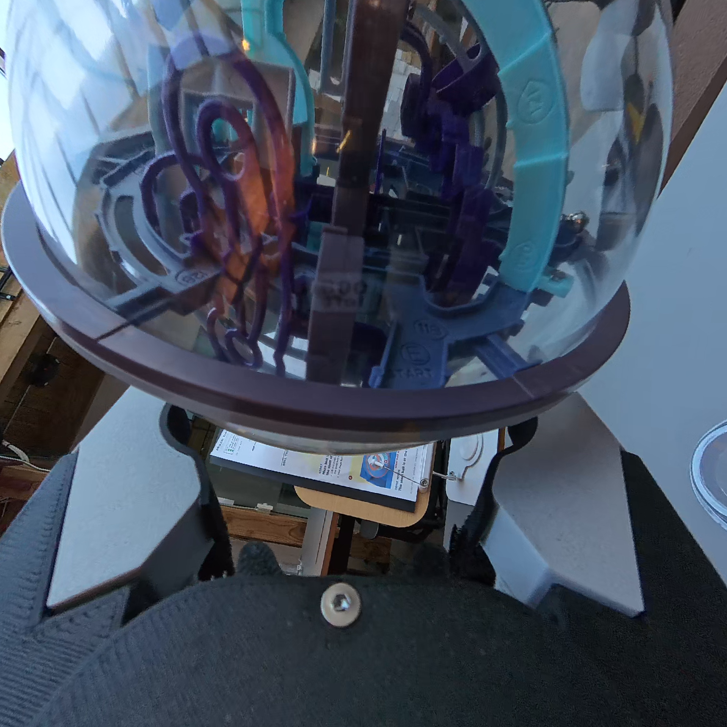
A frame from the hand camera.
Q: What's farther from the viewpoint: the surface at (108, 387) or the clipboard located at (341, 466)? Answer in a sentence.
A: Seen from the camera, of the surface at (108, 387) and the clipboard located at (341, 466) the further one is the surface at (108, 387).
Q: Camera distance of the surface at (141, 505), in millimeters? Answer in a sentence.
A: The estimated depth of the surface at (141, 505) from the camera is 67 mm.
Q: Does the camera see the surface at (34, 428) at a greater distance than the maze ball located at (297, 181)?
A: yep
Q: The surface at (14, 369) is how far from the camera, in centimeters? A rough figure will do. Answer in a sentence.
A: The surface at (14, 369) sits 250 cm from the camera.
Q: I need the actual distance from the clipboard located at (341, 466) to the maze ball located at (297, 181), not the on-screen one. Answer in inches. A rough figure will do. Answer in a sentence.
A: A straight line from the clipboard located at (341, 466) to the maze ball located at (297, 181) would be 22 in long.
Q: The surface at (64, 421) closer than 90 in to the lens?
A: nope
